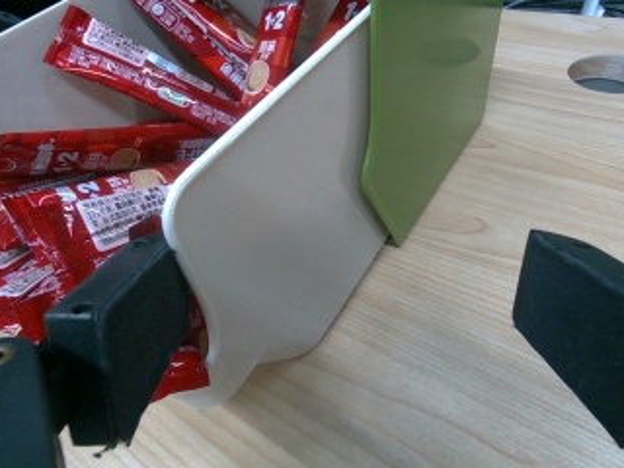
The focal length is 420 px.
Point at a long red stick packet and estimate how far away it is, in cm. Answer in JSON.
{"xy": [121, 149], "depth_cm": 16.8}
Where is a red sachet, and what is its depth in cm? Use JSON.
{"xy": [205, 26], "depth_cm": 18.9}
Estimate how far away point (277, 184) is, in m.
0.11
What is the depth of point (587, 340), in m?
0.08
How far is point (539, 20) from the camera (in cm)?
34.0
